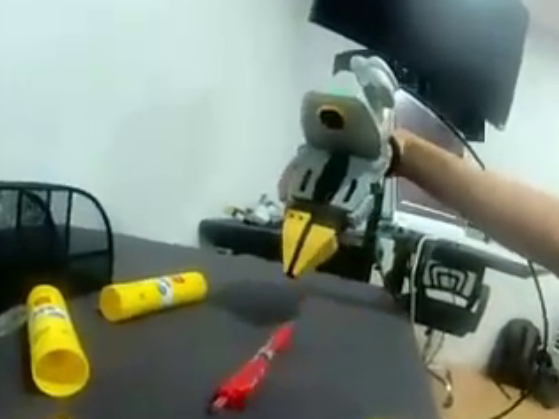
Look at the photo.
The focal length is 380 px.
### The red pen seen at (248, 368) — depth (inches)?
8.5 in

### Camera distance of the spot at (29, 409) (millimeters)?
126 mm

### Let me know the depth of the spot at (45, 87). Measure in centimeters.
64.4 cm

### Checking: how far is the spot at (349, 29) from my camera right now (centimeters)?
58.6 cm

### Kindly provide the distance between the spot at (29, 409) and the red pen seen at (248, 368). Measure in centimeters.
13.2 cm

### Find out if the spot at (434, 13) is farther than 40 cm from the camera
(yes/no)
Yes

